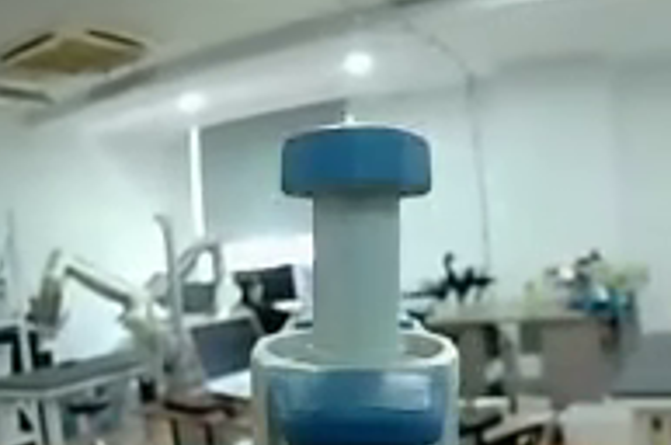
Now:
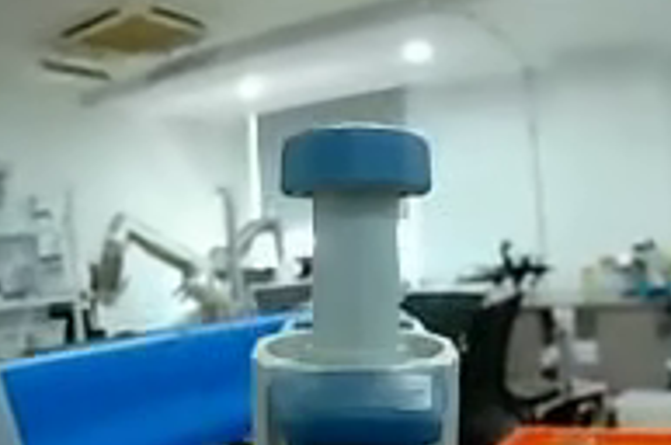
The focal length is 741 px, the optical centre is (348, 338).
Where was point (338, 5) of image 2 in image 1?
[277, 22]
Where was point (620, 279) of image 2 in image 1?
[564, 293]
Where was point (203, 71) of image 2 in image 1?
[143, 89]
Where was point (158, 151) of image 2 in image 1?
[99, 170]
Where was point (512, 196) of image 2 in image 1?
[455, 208]
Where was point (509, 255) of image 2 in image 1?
[452, 268]
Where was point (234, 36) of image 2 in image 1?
[172, 55]
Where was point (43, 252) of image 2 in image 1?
out of view
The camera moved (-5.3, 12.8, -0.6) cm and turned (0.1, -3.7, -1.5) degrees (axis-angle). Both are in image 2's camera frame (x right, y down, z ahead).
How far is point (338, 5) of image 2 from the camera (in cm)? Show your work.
In image 1: (277, 22)
Lens distortion: too large to triangulate
Depth ≈ 415.2 cm
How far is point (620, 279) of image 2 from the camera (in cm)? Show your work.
In image 1: (564, 293)
Lens distortion: too large to triangulate
Depth ≈ 414.7 cm
